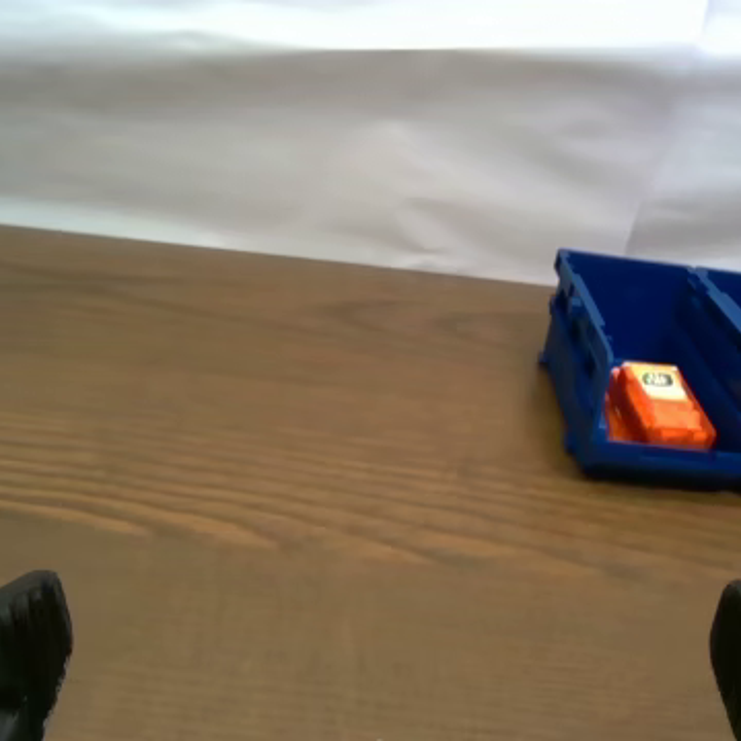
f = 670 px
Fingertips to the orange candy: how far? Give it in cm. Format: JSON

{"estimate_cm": 31.7}

